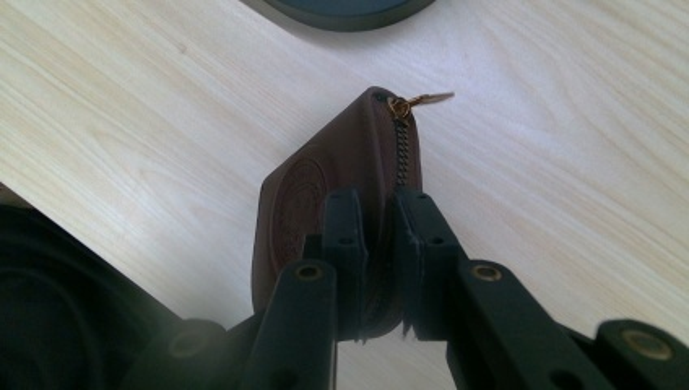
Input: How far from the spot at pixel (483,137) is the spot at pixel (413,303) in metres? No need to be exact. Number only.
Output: 0.15
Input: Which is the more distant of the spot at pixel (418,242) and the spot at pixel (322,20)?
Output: spot at pixel (322,20)
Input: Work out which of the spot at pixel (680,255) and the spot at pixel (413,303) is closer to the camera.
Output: spot at pixel (413,303)
